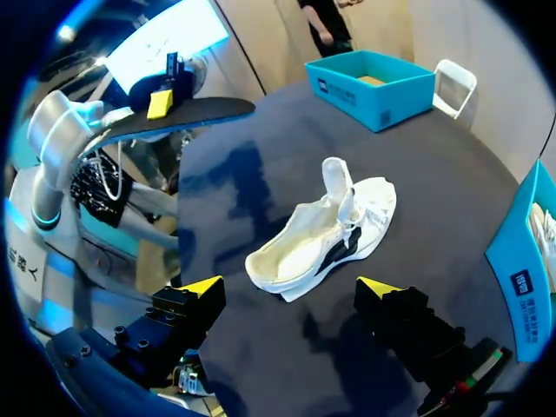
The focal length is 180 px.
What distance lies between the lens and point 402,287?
251 mm

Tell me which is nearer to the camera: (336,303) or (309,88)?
(336,303)

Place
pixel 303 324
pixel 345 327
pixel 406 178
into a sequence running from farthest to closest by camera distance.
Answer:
1. pixel 406 178
2. pixel 303 324
3. pixel 345 327

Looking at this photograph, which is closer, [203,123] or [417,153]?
[203,123]

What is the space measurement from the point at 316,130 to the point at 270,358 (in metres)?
0.577

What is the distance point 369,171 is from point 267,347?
0.420m

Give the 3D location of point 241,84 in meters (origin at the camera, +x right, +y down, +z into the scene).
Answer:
(-0.502, -1.316, 1.479)

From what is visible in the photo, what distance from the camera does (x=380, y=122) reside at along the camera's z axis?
0.402 metres

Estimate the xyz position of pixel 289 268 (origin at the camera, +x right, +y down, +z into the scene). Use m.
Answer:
(-0.001, 0.091, 0.300)

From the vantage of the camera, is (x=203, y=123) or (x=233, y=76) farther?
(x=233, y=76)

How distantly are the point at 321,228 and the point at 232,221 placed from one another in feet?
0.755

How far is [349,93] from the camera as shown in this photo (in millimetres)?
412

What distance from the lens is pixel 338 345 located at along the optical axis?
0.239m

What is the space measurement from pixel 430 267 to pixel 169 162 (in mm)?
2540

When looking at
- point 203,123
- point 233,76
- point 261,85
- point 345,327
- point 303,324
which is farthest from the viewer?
point 261,85

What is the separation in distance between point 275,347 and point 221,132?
792mm

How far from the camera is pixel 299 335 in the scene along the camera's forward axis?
0.266 metres

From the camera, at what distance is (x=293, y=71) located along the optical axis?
164.7cm

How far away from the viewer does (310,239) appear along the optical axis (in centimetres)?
31.4

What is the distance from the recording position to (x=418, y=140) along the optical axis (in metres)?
0.373

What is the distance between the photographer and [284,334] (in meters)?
0.274

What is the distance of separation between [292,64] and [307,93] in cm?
151.7

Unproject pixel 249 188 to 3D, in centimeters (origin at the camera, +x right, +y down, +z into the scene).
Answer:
(-10.6, -6.7, 46.8)
